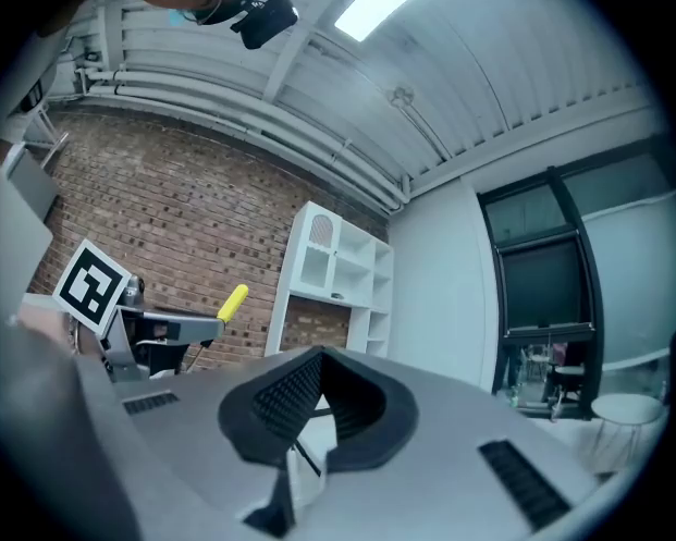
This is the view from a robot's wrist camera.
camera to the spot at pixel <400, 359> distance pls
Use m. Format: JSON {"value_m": 1.47}
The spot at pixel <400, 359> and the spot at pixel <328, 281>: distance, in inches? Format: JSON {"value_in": 45}
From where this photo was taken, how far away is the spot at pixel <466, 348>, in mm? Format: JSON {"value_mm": 1056}
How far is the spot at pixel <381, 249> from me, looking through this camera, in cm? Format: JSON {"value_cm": 158}
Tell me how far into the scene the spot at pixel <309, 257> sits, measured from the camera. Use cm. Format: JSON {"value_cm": 112}
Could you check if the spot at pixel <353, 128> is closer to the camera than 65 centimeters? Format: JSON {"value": false}
